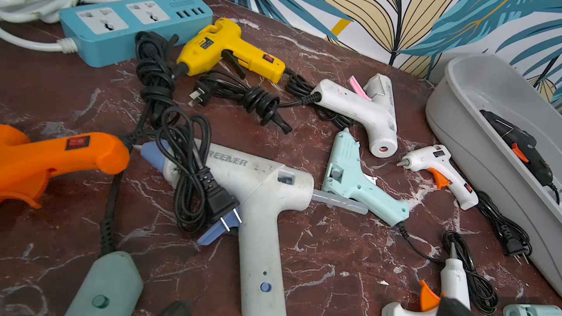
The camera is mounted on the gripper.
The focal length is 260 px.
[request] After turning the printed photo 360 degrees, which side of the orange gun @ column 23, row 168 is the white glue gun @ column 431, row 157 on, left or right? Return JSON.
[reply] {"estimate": "right"}
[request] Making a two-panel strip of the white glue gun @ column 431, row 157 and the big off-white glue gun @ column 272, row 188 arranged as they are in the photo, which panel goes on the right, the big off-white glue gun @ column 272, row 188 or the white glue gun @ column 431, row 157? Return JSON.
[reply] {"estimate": "the white glue gun"}
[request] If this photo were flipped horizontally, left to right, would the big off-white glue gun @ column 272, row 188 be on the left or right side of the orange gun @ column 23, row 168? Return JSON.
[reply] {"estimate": "left"}
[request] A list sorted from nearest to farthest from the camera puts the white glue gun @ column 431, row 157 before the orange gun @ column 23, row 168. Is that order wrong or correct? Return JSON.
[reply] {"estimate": "wrong"}
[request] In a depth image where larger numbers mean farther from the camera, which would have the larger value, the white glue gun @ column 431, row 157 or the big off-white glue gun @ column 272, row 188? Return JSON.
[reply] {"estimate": "the white glue gun"}
